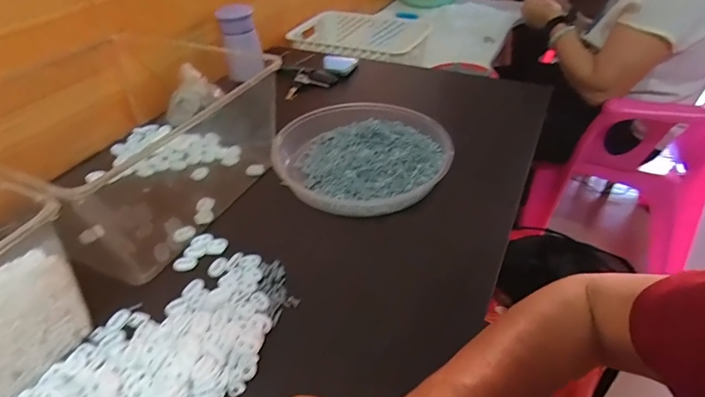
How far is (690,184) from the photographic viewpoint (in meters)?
1.187

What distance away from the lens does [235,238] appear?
0.483 meters

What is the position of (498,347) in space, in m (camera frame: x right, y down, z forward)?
(0.105, 0.107, 0.306)

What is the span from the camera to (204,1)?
0.766 metres

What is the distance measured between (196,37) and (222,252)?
49.6cm

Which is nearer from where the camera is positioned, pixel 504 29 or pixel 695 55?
pixel 695 55

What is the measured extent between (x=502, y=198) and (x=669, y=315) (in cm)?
33.1

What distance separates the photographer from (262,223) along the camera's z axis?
0.502 meters

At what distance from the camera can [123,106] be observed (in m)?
0.678

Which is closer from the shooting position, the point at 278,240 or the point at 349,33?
the point at 278,240

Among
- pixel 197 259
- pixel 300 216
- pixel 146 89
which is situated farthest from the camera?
pixel 146 89

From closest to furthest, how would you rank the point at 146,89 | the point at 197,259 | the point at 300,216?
the point at 197,259 < the point at 300,216 < the point at 146,89

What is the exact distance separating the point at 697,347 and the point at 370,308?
0.902 ft

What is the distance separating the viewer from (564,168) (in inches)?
44.90

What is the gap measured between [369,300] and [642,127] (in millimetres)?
952

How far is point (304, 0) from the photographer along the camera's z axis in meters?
1.627

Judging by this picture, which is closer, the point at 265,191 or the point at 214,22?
the point at 265,191

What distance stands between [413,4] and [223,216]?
4.347 feet

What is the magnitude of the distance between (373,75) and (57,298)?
0.619 metres

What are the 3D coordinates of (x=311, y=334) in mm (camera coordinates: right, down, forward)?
(-39, 131, 407)

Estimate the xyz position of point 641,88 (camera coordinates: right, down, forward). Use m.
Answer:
(0.687, -0.262, 1.008)

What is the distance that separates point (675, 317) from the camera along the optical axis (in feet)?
0.856

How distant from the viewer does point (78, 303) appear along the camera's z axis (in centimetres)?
37.4
